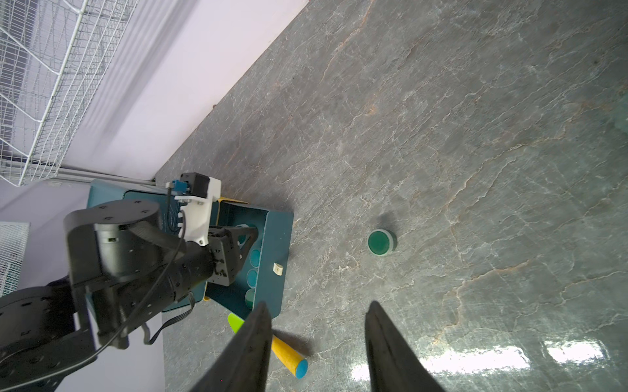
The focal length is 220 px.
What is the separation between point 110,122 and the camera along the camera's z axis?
603 millimetres

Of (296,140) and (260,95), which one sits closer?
(296,140)

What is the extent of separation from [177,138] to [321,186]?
0.57 metres

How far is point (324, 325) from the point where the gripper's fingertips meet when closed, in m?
0.31

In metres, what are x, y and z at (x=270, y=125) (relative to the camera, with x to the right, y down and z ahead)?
(-0.101, -0.139, 0.499)

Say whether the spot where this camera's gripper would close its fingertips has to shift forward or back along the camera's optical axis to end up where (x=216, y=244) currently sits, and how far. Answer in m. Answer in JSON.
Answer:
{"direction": "forward", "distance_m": 0.193}

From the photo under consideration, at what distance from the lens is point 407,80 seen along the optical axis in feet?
1.12

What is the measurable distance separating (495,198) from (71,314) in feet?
1.50

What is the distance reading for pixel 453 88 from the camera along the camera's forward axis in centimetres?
30.5

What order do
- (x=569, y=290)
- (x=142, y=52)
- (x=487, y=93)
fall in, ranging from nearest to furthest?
(x=569, y=290), (x=487, y=93), (x=142, y=52)

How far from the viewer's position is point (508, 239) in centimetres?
25.3

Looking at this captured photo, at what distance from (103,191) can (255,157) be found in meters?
0.27

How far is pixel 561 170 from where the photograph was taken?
0.775ft

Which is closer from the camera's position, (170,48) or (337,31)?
(337,31)

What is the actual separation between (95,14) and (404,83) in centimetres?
42.9

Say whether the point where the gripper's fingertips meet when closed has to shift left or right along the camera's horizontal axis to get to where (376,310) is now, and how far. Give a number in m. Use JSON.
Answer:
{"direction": "right", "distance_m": 0.025}

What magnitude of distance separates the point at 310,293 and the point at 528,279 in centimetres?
29.2

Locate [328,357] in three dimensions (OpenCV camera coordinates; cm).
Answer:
(2.1, 25.0, 35.4)

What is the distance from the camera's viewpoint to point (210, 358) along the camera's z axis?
0.51 m

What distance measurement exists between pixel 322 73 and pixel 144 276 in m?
0.41

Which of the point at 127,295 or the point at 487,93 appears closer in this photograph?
the point at 127,295

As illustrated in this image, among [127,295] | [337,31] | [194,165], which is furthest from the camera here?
[194,165]

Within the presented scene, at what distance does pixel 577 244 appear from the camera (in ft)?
0.73

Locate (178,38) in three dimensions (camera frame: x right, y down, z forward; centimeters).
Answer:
(-30.3, -31.4, 48.4)

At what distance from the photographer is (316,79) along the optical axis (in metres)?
0.44

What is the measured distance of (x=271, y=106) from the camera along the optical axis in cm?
50.5

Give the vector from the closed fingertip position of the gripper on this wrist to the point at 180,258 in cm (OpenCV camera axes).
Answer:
(-15.7, 2.3, 15.9)
